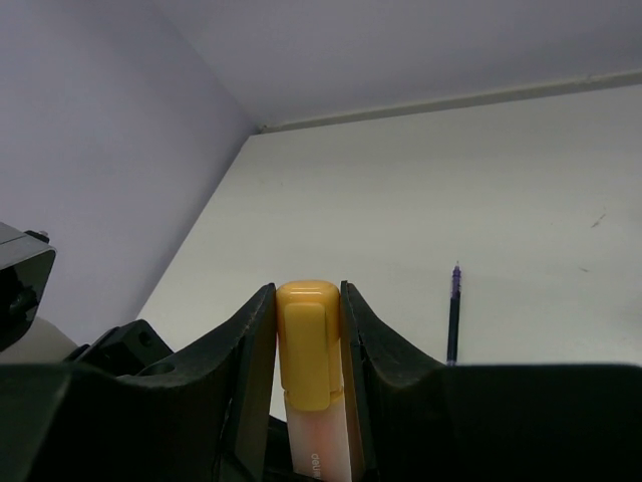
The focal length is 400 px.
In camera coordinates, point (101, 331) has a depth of 68 centimetres.
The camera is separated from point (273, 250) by 60 centimetres.
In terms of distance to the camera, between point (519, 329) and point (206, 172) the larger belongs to point (206, 172).
